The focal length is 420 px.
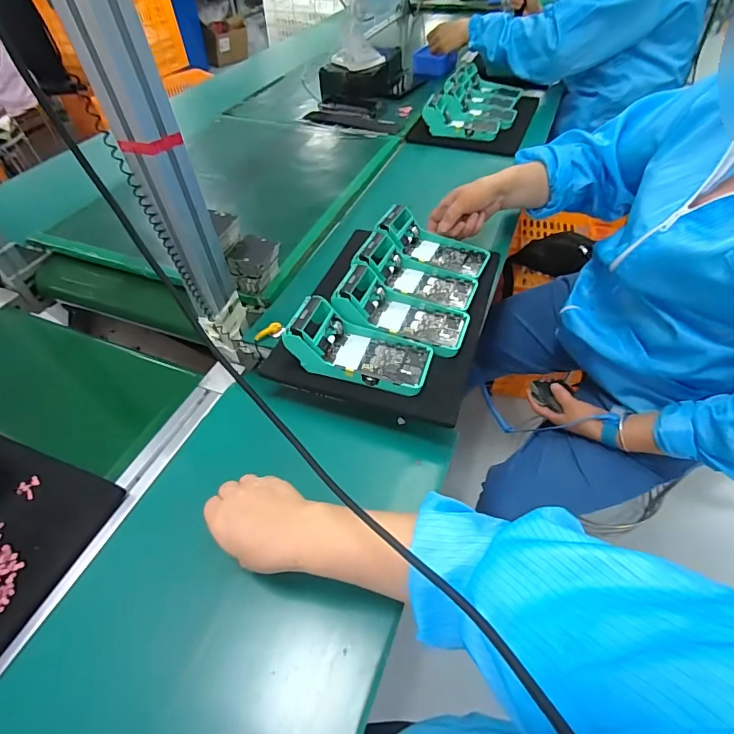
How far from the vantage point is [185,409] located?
1.790ft

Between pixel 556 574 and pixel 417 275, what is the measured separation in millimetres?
447

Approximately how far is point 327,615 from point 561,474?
47.4 centimetres

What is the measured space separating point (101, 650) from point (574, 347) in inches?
29.69

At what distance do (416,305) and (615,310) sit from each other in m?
0.347

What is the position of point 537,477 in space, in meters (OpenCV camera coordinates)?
(0.291, 0.188, 0.721)

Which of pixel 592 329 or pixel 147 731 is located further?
pixel 592 329

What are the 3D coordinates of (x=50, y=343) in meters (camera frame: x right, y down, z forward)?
(-0.569, -0.042, 0.761)

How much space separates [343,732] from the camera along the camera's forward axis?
1.097 ft

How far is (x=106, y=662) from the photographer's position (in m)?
0.373

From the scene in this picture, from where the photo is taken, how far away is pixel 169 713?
1.156ft

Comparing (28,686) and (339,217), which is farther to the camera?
(339,217)

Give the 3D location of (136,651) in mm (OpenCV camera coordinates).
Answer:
(-208, 258, 383)

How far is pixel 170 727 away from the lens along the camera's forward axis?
0.346 metres

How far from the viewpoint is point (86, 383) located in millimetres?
823

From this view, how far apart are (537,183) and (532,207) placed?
4.1cm

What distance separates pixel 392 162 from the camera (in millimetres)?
891

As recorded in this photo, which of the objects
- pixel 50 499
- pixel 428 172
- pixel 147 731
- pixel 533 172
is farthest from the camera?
pixel 428 172

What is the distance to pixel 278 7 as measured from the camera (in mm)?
1877

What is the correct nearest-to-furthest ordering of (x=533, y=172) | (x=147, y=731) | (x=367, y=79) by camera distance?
(x=147, y=731), (x=533, y=172), (x=367, y=79)

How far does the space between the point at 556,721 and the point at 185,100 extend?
77.95 inches

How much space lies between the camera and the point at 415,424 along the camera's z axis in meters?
0.542

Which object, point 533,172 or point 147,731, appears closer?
point 147,731
